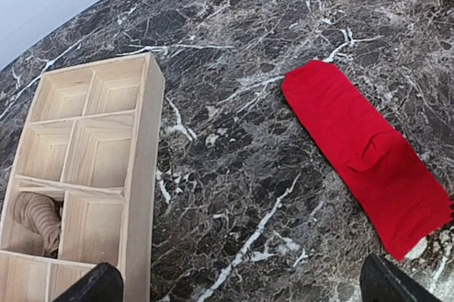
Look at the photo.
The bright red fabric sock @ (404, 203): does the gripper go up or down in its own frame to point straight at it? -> Down.
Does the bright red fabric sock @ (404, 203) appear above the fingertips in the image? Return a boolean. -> True.
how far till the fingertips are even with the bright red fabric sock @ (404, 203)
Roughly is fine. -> 14 cm.
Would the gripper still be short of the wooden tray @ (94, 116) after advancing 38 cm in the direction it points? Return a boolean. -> False
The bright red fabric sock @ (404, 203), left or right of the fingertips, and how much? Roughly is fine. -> Right by 15 cm.
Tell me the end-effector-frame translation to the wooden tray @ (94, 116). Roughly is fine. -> Left by 15 cm; down by 4 cm; forward by 22 cm.
